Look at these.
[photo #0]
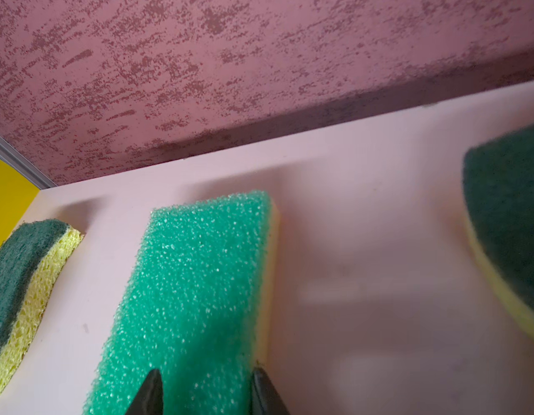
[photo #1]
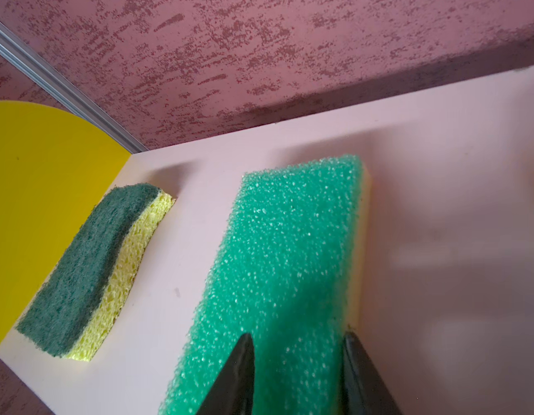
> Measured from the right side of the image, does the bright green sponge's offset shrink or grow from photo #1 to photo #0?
grow
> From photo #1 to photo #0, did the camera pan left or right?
right
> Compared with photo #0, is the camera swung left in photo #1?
yes
